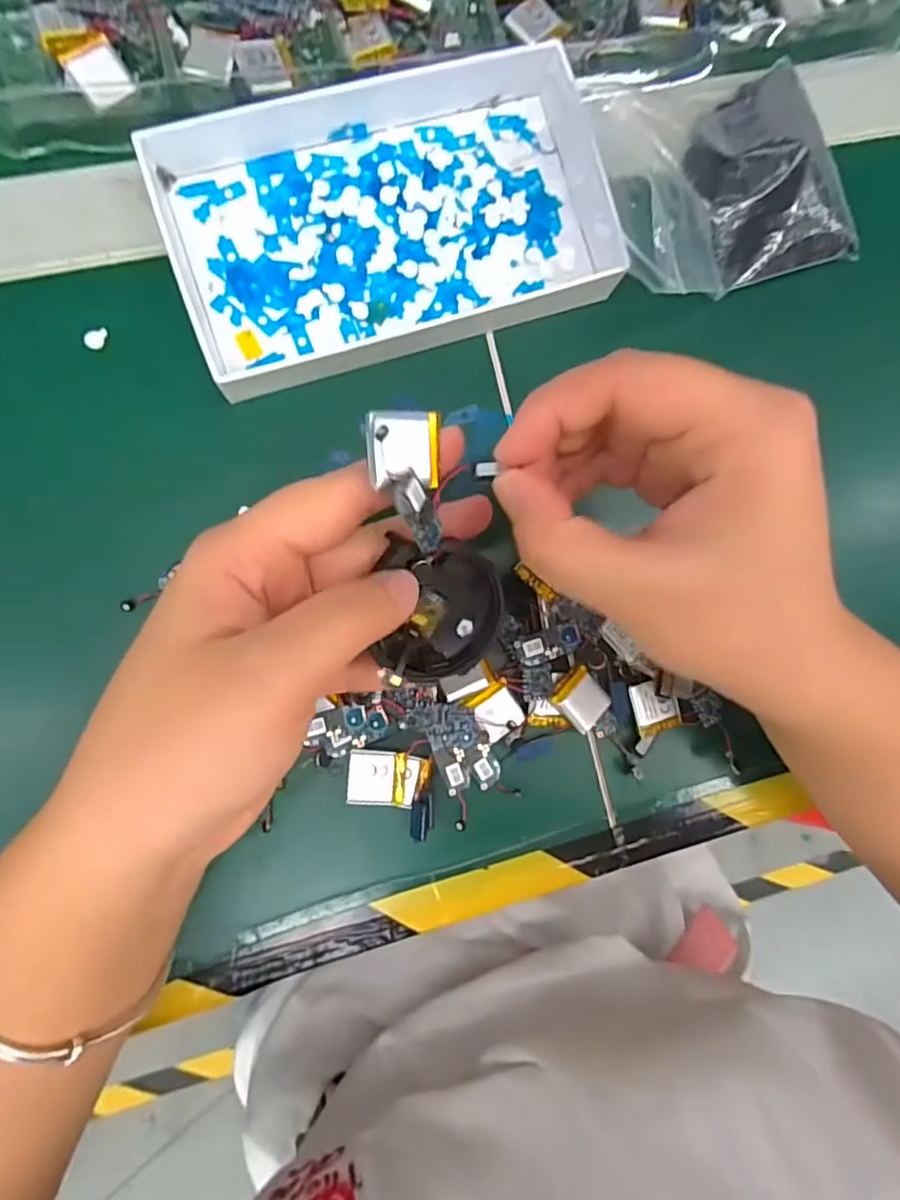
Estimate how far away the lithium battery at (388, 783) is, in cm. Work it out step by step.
Edge pixels: (347, 778), (429, 777)
Real span ≈ 3.3 cm
Apparent span = √((429 − 347)² + (778 − 777)²) = 82 px
Focal length ≈ 610 px
Depth = focal length × real span / apparent span = 610 × 3.3 / 82 = 24.5 cm
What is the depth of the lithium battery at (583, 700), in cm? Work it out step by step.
Edge pixels: (558, 682), (596, 727)
Real span ≈ 2.5 cm
Apparent span = √((596 − 558)² + (727 − 682)²) = 59 px
Depth = focal length × real span / apparent span = 610 × 2.5 / 59 = 25.8 cm
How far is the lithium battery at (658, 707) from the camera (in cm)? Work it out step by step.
Edge pixels: (643, 682), (655, 736)
Real span ≈ 2.4 cm
Apparent span = √((655 − 643)² + (736 − 682)²) = 55 px
Depth = focal length × real span / apparent span = 610 × 2.4 / 55 = 26.6 cm
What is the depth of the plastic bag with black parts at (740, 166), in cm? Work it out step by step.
Edge pixels: (615, 207), (830, 152)
Real span ≈ 9.6 cm
Apparent span = √((830 − 615)² + (207 − 152)²) = 222 px
Depth = focal length × real span / apparent span = 610 × 9.6 / 222 = 26.4 cm
